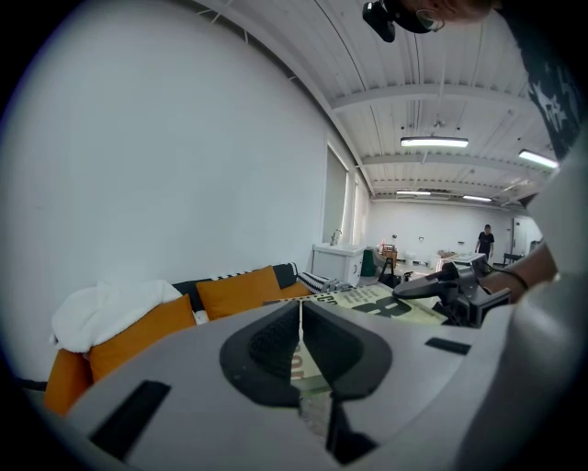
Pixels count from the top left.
Input: Tell me which of point x=258, y=149 and point x=280, y=228 sits nearer to the lens.
Output: Point x=258, y=149
Input: What distance separates point x=324, y=253 from the camera? Answer in centimeters.
Output: 137.5 cm
Input: Figure out whether point x=299, y=166 or point x=250, y=211 is nearer the camera.
Output: Point x=250, y=211
Input: How do point x=310, y=244 and point x=370, y=132 compare, which is closer to the camera?
Output: Point x=310, y=244
